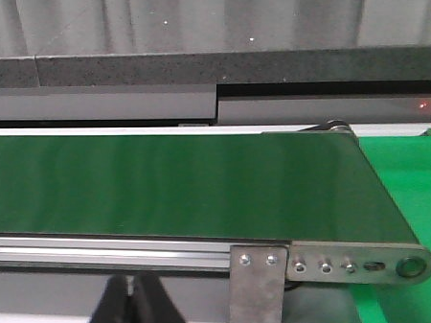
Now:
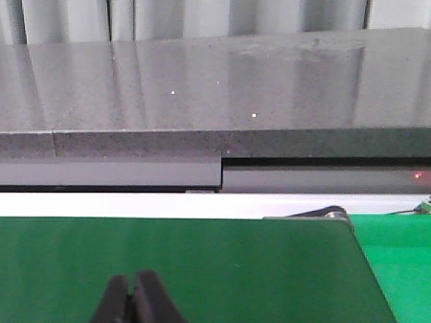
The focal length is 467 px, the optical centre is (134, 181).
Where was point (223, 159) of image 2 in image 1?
[218, 86]
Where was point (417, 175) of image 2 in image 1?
[422, 105]
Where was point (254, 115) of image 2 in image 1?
[252, 39]
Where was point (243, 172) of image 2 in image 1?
[240, 102]
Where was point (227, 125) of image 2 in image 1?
[223, 48]
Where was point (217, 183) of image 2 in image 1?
[212, 116]
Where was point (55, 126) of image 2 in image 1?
[38, 53]
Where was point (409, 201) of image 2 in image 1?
[415, 129]
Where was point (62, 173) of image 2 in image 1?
[47, 106]
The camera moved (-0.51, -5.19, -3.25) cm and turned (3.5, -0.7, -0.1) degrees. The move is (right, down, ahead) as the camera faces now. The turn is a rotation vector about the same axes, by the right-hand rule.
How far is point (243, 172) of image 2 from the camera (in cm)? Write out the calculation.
Same point in image 1: (240, 102)
Lens distortion: small
With the camera's turn undone = (240, 102) rotated by (-3.5, 0.7, 0.1) degrees = (245, 131)
Parallax in y = 131 − 172 = -41 px
Pixels from centre = 131 − 181 = -50 px
Depth = (focal length × move down − pixels from centre × move ahead) / parallax = (467 × (-5.19) − (-50) × (-3.25)) / (-41) = (-2423.73 − 162.5) / (-41) = -2586.23 / (-41) = 63.1 cm
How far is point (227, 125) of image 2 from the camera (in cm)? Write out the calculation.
Same point in image 1: (223, 48)
Lens distortion: small
With the camera's turn undone = (223, 48) rotated by (-3.5, 0.7, 0.1) degrees = (228, 78)
Parallax in y = 78 − 125 = -47 px
Pixels from centre = 78 − 181 = -103 px
Depth = (focal length × move down − pixels from centre × move ahead) / parallax = (467 × (-5.19) − (-103) × (-3.25)) / (-47) = (-2423.73 − 334.75) / (-47) = -2758.48 / (-47) = 58.7 cm
